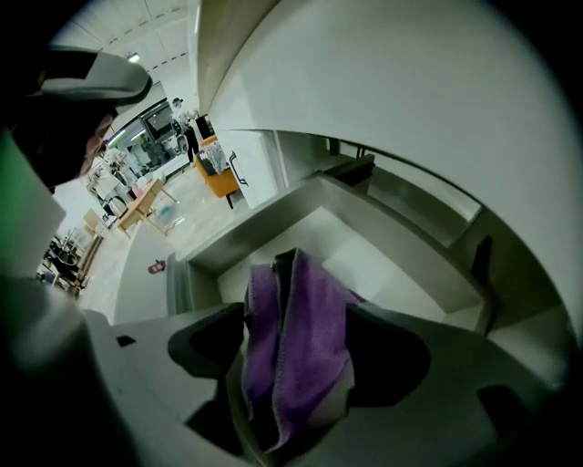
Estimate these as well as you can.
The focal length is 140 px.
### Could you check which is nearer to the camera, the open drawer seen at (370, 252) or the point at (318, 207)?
The open drawer seen at (370, 252).

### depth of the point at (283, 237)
19.8 centimetres.

